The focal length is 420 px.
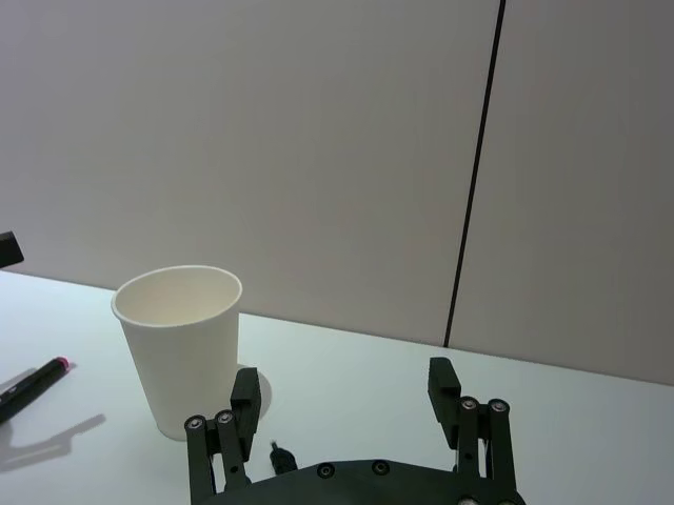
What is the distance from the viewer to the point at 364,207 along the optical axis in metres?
0.396

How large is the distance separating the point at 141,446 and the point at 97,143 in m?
0.322

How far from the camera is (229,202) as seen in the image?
1.432 feet

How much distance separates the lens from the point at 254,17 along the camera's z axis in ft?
1.159

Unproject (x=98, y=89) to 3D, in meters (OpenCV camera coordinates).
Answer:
(-0.243, -0.169, 0.425)

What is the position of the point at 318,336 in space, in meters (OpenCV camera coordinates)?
(-0.016, 0.090, 0.447)

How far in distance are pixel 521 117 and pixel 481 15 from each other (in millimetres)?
82

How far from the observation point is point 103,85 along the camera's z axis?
421 mm

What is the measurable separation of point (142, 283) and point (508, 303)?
326mm

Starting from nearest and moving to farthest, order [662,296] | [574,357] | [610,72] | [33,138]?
[610,72], [662,296], [574,357], [33,138]

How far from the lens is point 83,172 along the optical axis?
47.4 cm

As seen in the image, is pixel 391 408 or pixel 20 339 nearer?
pixel 391 408

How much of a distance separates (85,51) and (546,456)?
0.552 metres

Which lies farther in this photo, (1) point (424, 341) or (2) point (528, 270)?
(1) point (424, 341)

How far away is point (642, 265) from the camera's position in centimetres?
34.6

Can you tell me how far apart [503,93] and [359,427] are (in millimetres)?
290

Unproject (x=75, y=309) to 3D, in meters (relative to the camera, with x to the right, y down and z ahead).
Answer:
(-0.305, 0.067, 0.487)

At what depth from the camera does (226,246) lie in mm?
460

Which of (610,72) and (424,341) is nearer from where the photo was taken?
(610,72)

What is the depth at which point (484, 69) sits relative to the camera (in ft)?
1.051

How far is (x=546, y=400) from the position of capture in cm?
36.2

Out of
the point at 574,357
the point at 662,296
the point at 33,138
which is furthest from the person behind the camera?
the point at 33,138

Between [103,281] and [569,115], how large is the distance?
544 millimetres
